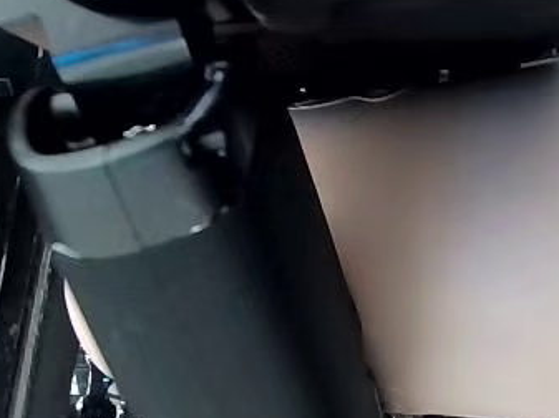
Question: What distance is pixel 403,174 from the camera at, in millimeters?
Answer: roughly 85 mm

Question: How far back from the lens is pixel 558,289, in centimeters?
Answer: roughly 7.7 cm

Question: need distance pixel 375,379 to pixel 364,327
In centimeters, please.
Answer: roughly 1.0 cm

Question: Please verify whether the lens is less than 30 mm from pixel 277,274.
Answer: no

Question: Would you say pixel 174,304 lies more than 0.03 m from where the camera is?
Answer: yes

